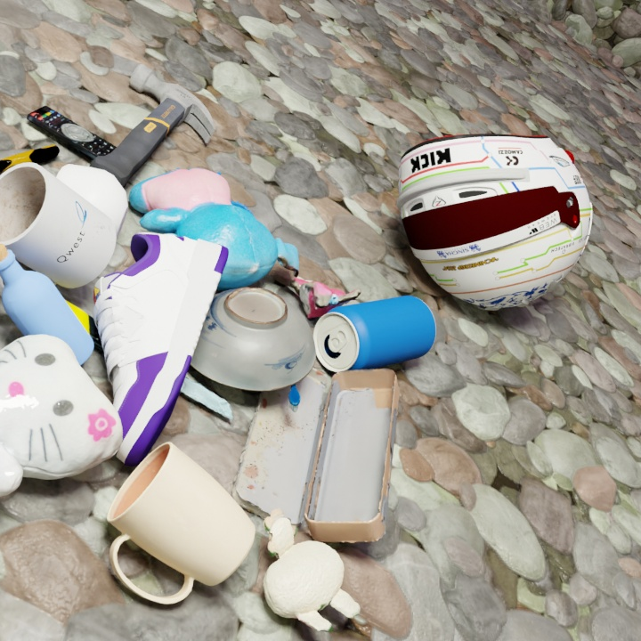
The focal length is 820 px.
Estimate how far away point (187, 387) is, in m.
0.80
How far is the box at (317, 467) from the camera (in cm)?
83.3
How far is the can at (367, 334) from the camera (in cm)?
96.9
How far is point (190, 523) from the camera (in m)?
0.63
